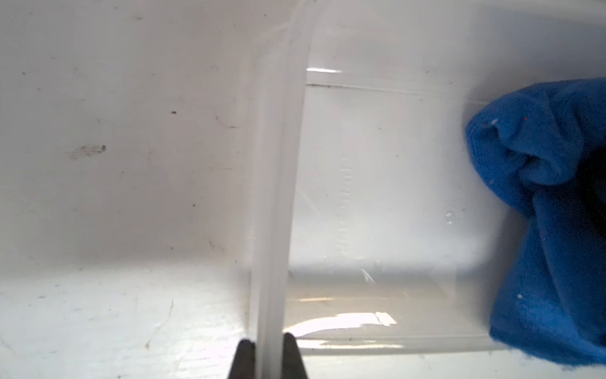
How far away from the viewer does point (295, 289) sit? Measure in centimetres.
14.7
How far from point (568, 326) is point (295, 289)? Measure in centimetres.
10.0
What is the depth value of point (418, 268)? Measure in centimetres.
15.9
What's the range from the camera to point (230, 11)? Measure in centimetres.
12.6
